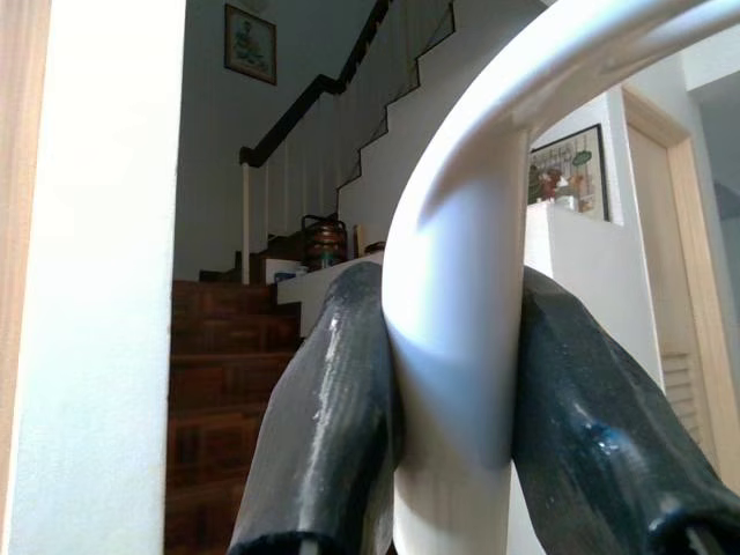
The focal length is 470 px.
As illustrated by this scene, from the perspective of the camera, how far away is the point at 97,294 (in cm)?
56.9

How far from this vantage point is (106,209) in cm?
58.8

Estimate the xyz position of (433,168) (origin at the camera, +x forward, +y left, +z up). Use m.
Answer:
(0.061, -0.008, 0.013)

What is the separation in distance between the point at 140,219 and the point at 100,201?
0.165ft

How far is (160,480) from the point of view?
57.0 cm

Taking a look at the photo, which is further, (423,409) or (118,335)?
(118,335)

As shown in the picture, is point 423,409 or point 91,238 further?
point 91,238

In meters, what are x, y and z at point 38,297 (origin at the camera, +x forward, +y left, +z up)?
(0.537, 0.386, -0.032)

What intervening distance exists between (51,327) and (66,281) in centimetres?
5.6

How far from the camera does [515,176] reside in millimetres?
61

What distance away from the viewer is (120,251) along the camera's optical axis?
1.934 ft

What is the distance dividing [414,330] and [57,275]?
613mm

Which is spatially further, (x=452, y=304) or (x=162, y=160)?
(x=162, y=160)

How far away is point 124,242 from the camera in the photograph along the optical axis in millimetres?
593

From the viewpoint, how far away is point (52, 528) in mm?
500

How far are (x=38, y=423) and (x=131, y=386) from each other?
9.7 centimetres

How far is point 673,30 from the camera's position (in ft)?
0.198

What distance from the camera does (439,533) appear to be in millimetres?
76

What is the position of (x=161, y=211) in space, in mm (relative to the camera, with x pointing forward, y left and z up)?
(623, 282, 80)

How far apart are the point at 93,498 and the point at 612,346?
629 millimetres
